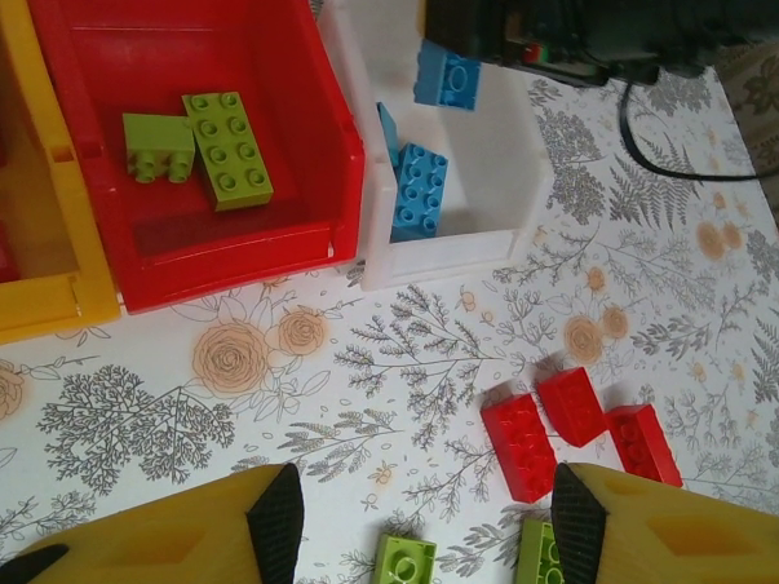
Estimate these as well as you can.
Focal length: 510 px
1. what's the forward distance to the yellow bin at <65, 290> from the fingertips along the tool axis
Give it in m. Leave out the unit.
0.123
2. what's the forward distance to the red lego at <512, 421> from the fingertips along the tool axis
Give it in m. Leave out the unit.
0.187
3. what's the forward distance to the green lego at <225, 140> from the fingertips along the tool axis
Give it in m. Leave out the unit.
0.221
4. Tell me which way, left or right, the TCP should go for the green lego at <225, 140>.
left
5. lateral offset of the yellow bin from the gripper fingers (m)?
left: 0.152
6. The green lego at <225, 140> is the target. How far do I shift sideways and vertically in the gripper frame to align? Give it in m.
left: 0.110, up: 0.032
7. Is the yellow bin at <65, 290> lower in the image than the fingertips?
no
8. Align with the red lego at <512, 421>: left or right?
right
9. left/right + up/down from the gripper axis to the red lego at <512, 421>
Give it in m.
right: 0.058, down: 0.136
